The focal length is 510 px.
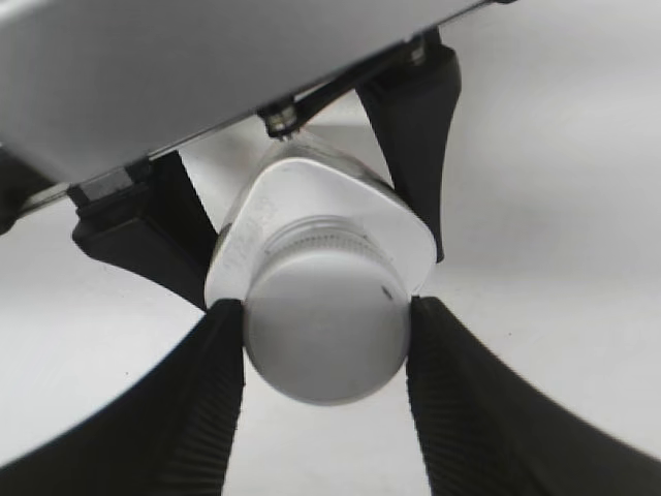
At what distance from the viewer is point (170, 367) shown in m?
0.087

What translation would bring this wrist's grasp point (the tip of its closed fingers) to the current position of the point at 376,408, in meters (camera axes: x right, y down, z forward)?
(0.023, 0.066, 0.138)

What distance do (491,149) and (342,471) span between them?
180 mm

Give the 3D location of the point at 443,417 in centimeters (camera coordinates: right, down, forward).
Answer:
(2.0, 3.4, 9.2)

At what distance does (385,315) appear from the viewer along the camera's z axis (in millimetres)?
113

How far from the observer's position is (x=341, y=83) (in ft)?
0.426

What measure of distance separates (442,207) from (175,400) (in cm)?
18.0

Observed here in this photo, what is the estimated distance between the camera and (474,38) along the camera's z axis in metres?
0.221

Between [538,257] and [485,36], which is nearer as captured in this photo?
[485,36]

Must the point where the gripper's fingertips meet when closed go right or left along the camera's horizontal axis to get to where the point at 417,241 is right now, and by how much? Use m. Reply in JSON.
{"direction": "right", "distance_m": 0.025}

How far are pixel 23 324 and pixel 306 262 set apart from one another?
195 mm

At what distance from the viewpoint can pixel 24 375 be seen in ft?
0.809

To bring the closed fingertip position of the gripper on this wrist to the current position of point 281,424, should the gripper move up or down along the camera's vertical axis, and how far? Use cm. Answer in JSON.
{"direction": "down", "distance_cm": 7.4}

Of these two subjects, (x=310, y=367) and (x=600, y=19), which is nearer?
(x=310, y=367)

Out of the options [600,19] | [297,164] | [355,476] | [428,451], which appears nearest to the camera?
[428,451]

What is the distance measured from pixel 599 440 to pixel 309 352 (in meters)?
0.063

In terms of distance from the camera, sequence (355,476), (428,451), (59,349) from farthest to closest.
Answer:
(355,476) > (59,349) > (428,451)

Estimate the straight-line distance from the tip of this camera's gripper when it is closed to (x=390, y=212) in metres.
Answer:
0.040

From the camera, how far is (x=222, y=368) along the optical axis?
0.097 metres

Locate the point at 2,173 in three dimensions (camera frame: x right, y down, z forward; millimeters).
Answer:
(-86, -15, 133)

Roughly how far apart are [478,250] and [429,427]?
0.152 m

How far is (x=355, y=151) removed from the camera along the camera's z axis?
0.232m

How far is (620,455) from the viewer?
63 mm

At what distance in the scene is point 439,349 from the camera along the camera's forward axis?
9.4 cm

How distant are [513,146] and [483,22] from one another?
0.056 m

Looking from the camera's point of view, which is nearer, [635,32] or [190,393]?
[190,393]

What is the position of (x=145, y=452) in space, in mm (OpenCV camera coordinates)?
(-24, 28, 65)
